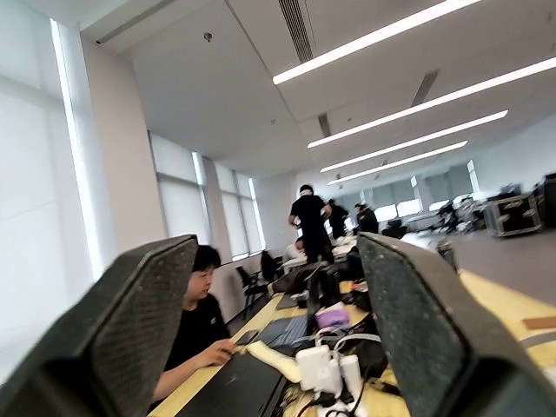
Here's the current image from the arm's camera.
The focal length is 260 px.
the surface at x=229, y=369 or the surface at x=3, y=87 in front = surface at x=229, y=369
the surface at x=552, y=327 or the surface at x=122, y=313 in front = surface at x=122, y=313
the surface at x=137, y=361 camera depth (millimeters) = 65
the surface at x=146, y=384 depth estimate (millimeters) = 69
